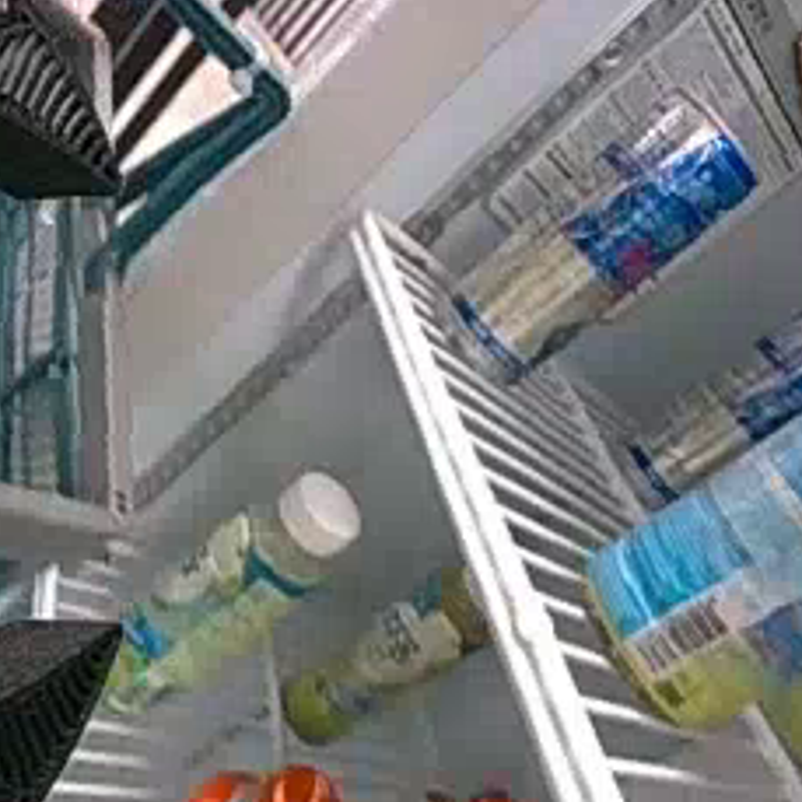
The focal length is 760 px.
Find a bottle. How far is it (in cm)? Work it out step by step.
Position in the image: (201, 621)
Edges: (194, 556), (260, 637)
Size in pixels = sqrt((260 - 194)^2 + (637 - 556)^2) = 104 px
Real size: about 5.5 cm
Distance from the camera = focal length * real size / size in pixels = 760 * 5.5 / 104 = 40.2 cm
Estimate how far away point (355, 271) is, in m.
0.408
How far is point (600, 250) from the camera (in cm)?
30.6
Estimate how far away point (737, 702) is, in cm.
22.9
